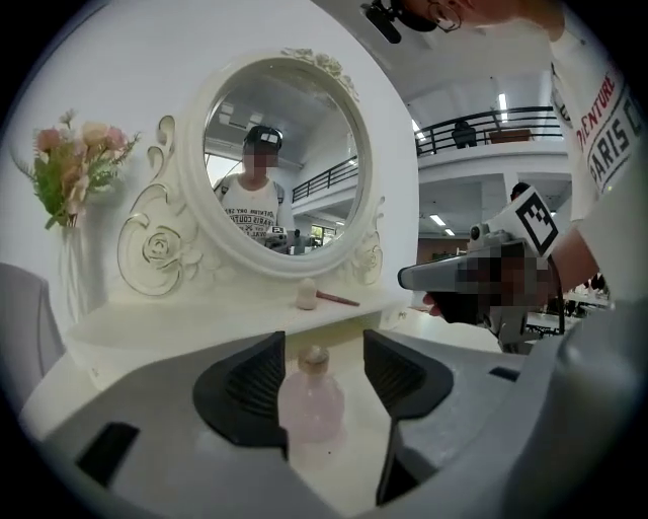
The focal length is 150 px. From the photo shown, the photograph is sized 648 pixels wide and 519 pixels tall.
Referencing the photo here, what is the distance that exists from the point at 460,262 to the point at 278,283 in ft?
0.976

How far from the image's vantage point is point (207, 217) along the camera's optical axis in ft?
0.693

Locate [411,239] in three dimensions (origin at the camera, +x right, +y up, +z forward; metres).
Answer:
(0.472, 0.101, 0.774)

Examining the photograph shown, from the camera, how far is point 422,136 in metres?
2.451

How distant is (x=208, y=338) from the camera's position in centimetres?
15.5

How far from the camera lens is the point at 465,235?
4.682 m

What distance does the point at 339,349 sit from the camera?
30.1 centimetres

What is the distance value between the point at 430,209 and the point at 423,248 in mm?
2360

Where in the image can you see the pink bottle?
(312,404)

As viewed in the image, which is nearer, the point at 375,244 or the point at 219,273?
the point at 219,273

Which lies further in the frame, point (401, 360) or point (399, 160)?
point (399, 160)

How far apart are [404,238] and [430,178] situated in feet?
8.658

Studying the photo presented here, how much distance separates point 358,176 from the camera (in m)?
0.471

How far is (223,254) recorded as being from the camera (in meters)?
0.240

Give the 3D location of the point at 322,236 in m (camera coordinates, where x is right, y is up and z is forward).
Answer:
(-0.008, 0.057, 0.403)

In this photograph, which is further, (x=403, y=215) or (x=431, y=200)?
(x=431, y=200)

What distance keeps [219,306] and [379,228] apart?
1.652ft

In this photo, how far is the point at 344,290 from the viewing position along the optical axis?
430 millimetres
